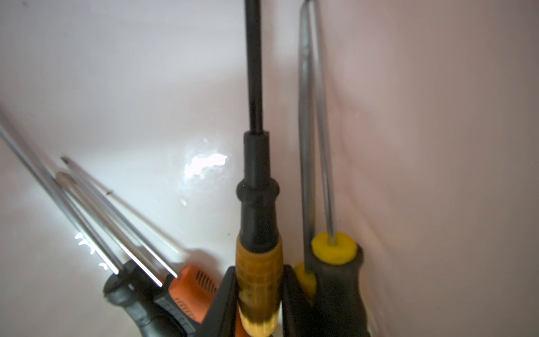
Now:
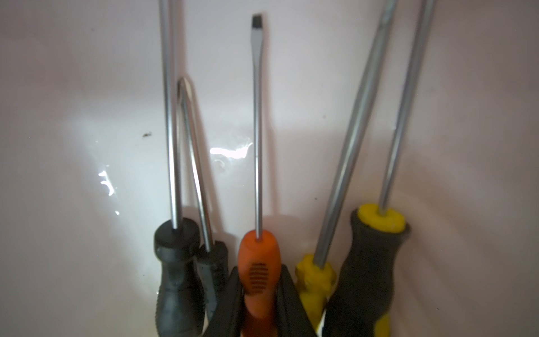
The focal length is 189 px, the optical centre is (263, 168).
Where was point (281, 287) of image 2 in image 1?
moved
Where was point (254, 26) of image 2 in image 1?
moved
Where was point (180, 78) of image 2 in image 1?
moved
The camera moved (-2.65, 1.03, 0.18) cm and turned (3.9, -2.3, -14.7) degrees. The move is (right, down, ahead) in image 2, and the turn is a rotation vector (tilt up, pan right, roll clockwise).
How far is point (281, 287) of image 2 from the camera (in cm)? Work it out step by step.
Match in image 1: it moved, so can't triangulate
Depth by eye ~ 7.6 cm
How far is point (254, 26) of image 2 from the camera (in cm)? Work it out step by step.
Match in image 1: it moved, so can't triangulate
Depth by eye ~ 6.1 cm
